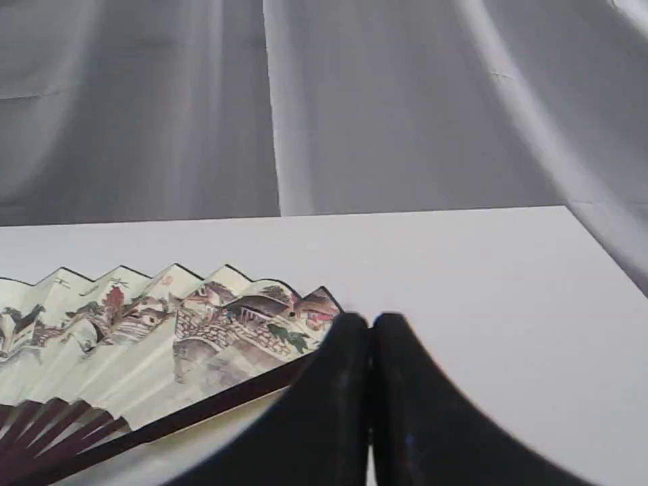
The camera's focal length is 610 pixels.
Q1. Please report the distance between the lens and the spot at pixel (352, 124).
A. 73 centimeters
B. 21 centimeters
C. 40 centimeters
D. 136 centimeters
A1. D

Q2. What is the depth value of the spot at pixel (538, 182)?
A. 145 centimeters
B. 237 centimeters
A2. A

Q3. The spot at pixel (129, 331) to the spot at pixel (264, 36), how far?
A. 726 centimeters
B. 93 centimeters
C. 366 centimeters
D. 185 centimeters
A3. B

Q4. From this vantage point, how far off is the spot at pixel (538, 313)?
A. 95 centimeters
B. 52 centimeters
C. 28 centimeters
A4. B

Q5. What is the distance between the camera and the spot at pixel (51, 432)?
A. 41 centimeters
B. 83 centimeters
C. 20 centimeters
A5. A

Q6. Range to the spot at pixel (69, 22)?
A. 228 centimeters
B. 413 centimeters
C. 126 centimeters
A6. C

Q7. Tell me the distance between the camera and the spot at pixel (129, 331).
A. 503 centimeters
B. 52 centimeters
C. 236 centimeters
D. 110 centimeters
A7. B

